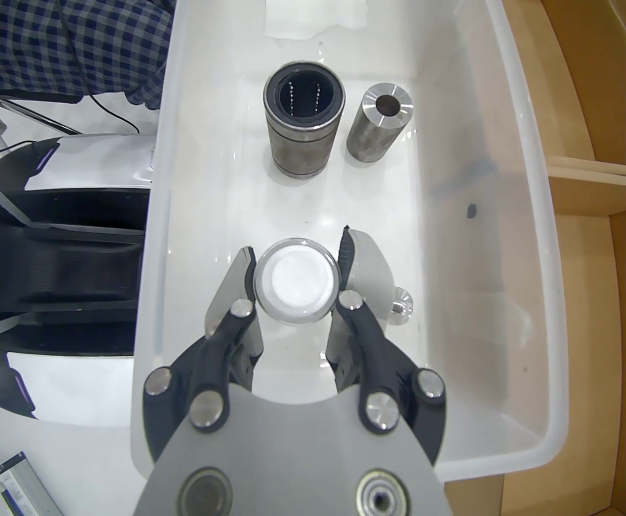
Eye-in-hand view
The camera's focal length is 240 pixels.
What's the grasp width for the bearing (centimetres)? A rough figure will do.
5
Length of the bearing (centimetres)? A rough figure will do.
8
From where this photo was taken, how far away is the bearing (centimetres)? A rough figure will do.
14
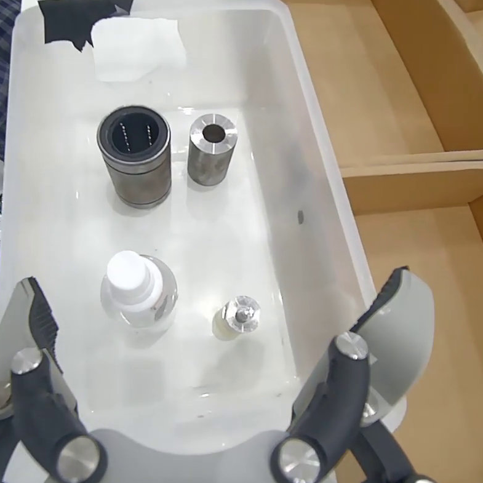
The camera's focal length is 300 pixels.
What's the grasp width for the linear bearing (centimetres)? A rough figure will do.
5
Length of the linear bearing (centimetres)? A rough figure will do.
8
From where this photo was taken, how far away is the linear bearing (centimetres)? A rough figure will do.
20
